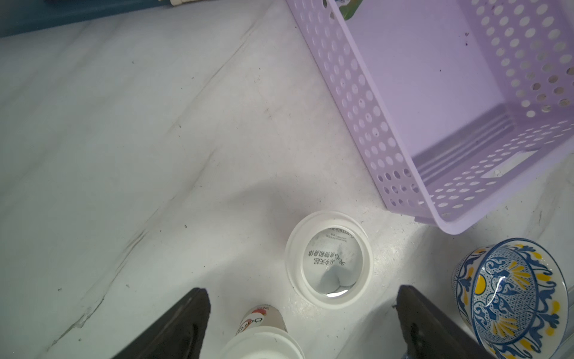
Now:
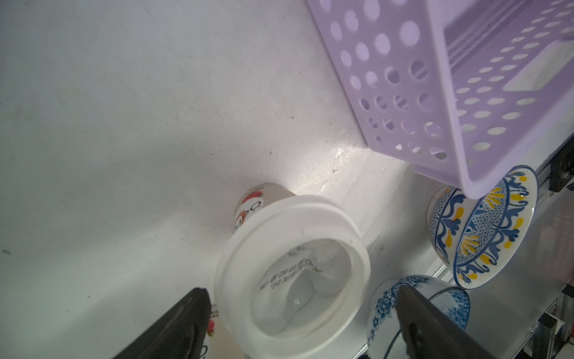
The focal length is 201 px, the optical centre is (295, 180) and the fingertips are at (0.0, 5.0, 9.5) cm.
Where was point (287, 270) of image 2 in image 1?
[324, 253]
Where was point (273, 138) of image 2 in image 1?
[322, 192]
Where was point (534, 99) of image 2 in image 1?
[497, 181]
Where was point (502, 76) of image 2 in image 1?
[483, 170]
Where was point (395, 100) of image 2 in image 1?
[394, 173]
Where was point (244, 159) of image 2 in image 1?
[304, 202]
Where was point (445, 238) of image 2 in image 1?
[463, 297]
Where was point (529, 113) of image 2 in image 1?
[491, 188]
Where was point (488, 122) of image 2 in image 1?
[466, 194]
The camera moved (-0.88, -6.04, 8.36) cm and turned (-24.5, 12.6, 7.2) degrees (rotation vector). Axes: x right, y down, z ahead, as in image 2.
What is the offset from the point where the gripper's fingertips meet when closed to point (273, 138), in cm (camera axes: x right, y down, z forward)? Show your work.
Same point in image 1: (322, 192)
Lens distortion: small, but non-square pixels can throw off triangulation
Depth ≈ 13.8 cm
Right of the camera ≈ -1.5 cm
Down from the camera ≈ -2.7 cm
Offset = (right, down, depth) - fingertips = (-1.5, -2.7, 13.8) - (0.0, 5.0, 9.5) = (-1.5, -7.7, 4.3) cm
Between the fingers? no
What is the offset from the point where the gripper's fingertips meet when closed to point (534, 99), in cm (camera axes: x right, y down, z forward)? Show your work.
Same point in image 1: (497, 181)
Lens distortion: small
Without the rotation = (497, 181) rotated by (24.5, -12.6, -7.2) degrees = (433, 75)
Parallax in x = 433 - 534 = -101 px
Pixels from centre = 433 - 295 = 138 px
Depth = (focal length · move right - pixels from centre · move ahead) / parallax = (201 · (-0.88) - 138 · 8.36) / (-101) = (-176.88 - 1153.68) / (-101) = -1330.56 / (-101) = 13.2 cm
Right of the camera ≈ 15.7 cm
Down from the camera ≈ -5.0 cm
Offset = (right, down, depth) - fingertips = (15.7, -5.0, 13.2) - (0.0, 5.0, 9.5) = (15.7, -10.0, 3.7) cm
Between the fingers? no
